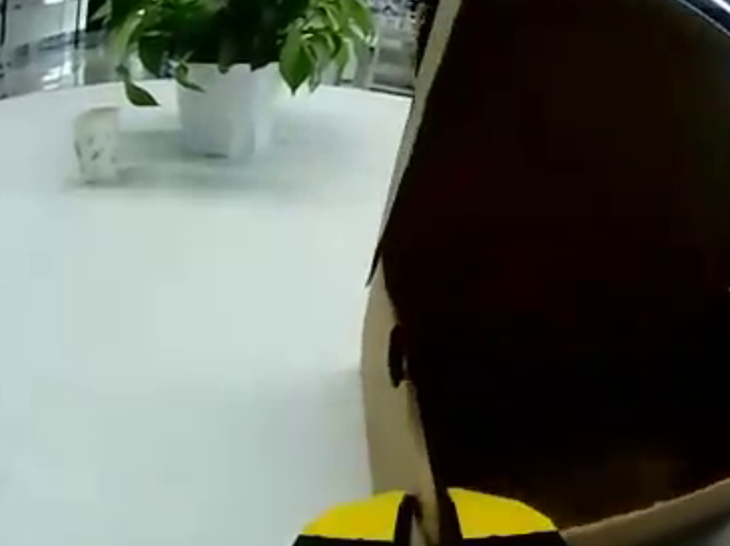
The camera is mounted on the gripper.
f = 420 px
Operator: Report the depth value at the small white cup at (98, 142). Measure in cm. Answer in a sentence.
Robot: In camera coordinates, the small white cup at (98, 142) has a depth of 41.8 cm.
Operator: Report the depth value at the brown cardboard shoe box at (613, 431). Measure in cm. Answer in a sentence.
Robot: In camera coordinates, the brown cardboard shoe box at (613, 431) has a depth of 22.4 cm.
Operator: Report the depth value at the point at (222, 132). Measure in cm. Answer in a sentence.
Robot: In camera coordinates, the point at (222, 132) has a depth of 50.9 cm.
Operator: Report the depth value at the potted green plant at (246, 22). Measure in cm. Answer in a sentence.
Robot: In camera coordinates, the potted green plant at (246, 22) has a depth of 38.9 cm.
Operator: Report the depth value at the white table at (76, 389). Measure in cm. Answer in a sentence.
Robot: In camera coordinates, the white table at (76, 389) has a depth of 21.5 cm.
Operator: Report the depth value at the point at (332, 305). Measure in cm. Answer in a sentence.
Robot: In camera coordinates, the point at (332, 305) has a depth of 31.2 cm.
